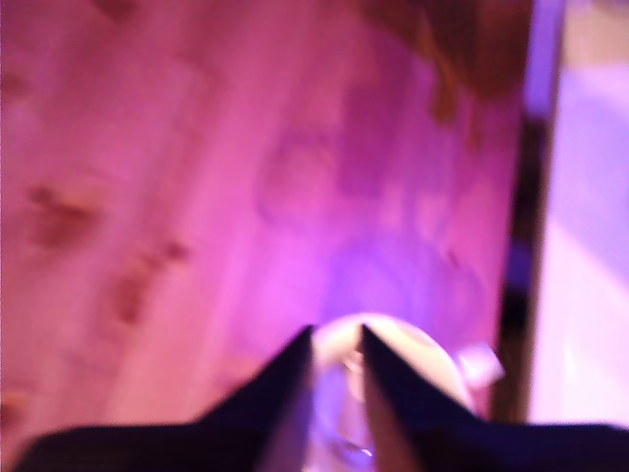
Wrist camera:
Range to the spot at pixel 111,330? It's about 29.3 centimeters away.
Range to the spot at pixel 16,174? It's about 33.3 centimeters away.
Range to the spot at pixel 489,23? It's about 35.9 centimeters away.
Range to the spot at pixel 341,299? It's about 29.4 centimeters away.
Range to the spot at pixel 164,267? It's about 30.5 centimeters away.
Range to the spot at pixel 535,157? It's about 32.0 centimeters away.
